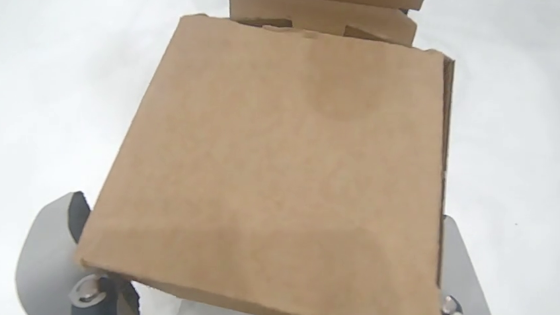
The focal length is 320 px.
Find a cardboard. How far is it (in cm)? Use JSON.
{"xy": [276, 178], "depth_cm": 8.0}
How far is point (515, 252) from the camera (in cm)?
16.0
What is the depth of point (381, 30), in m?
0.11
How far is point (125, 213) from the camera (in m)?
0.08
